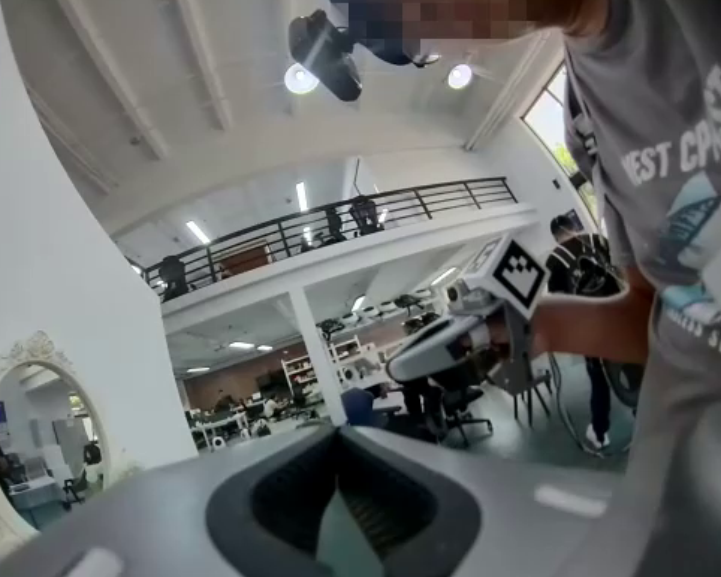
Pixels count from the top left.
camera range to point (184, 159) ... 12 ft
which farther point (183, 172) or point (416, 431) ... Point (183, 172)
additional distance point (367, 154) beyond point (397, 247) ... 3 ft
viewer distance to point (271, 204) ... 17 ft
